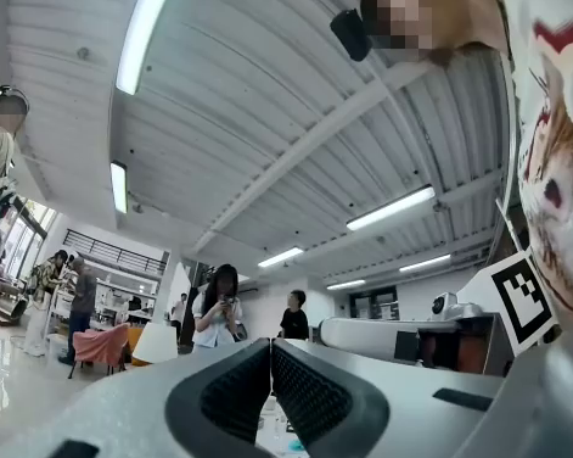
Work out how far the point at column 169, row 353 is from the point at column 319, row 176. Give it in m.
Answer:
2.40m.
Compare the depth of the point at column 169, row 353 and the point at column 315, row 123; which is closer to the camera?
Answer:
The point at column 169, row 353.
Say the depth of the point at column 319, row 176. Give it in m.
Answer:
2.41m.
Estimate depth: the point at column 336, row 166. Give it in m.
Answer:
2.26m.
